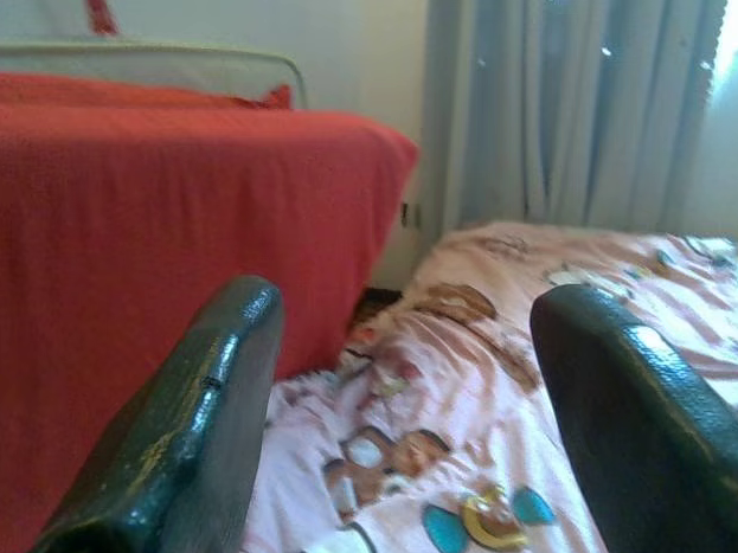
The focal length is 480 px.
Tell me the distance from the camera to the spot at [303, 238]. Tell me briefly.
About 0.517m.
what depth is the spot at [278, 186] at
Tell me briefly.
It's about 0.441m away.
Estimate the true distance between the spot at [287, 489] and the spot at [303, 238]. Tell me briefly.
~0.262m
